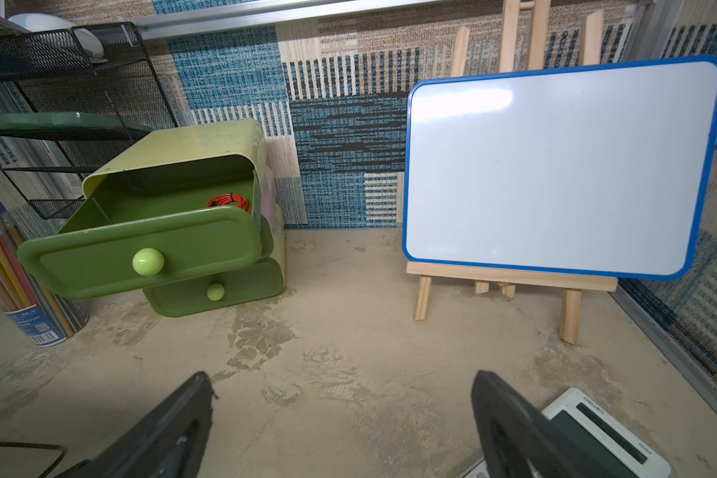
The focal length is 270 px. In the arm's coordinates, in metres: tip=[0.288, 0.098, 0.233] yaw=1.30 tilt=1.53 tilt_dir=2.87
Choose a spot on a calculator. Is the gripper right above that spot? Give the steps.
Calculator: at (603, 434)
Going straight down, the gripper lands: below the image
Error right in the image ≈ 0.219 m
Error up in the image ≈ 0.079 m
Image right, in the arm's axes = (cos(yaw), sin(yaw)) = (cos(1.30), sin(1.30)) = (0.267, 0.964)
Image up, in the arm's axes = (-sin(yaw), cos(yaw)) = (-0.964, 0.267)
Move = error right * image right + error up * image up = 0.219 * (0.267, 0.964) + 0.079 * (-0.964, 0.267) = (-0.018, 0.232) m
Target = tip + move = (0.288, 0.098) + (-0.018, 0.232) = (0.270, 0.330) m
Distance to move = sqrt((-0.018)^2 + 0.232^2) = 0.233 m
Lined up (within 0.02 m)? 0.233 >= 0.02, so no
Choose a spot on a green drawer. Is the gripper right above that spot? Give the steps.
Green drawer: at (140, 253)
Going straight down, the gripper lands: below the image
Error right in the image ≈ -0.195 m
Error up in the image ≈ 0.154 m
Image right, in the arm's axes = (cos(yaw), sin(yaw)) = (cos(1.30), sin(1.30)) = (0.267, 0.964)
Image up, in the arm's axes = (-sin(yaw), cos(yaw)) = (-0.964, 0.267)
Move = error right * image right + error up * image up = -0.195 * (0.267, 0.964) + 0.154 * (-0.964, 0.267) = (-0.201, -0.147) m
Target = tip + move = (0.288, 0.098) + (-0.201, -0.147) = (0.087, -0.049) m
Distance to move = sqrt((-0.201)^2 + (-0.147)^2) = 0.249 m
Lined up (within 0.02 m)? 0.249 >= 0.02, so no
